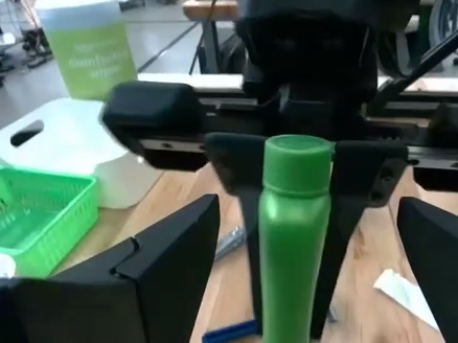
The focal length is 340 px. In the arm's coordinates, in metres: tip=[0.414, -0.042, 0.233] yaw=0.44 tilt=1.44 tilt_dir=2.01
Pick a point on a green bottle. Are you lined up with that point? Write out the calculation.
Green bottle: at (283, 218)
Spot straight below the gripper: (307, 295)
Error right in the picture: about -0.010 m
Error up in the picture: about -0.013 m (measured in the arm's xy plane; from this camera angle, the point appears above the landing spot)
Picture right, in the arm's axes = (cos(yaw), sin(yaw)) = (cos(0.44), sin(0.44)) = (0.905, 0.426)
Picture up, in the arm's axes = (-sin(yaw), cos(yaw)) = (-0.426, 0.905)
Move = error right * picture right + error up * picture up = -0.010 * (0.905, 0.426) + (-0.013) * (-0.426, 0.905) = (-0.004, -0.016) m
Goal = tip + move = (0.414, -0.042) + (-0.004, -0.016) = (0.410, -0.058) m
Distance to move = sqrt((-0.004)^2 + (-0.016)^2) = 0.016 m
Lined up (within 0.02 m)? 0.016 < 0.02, so yes
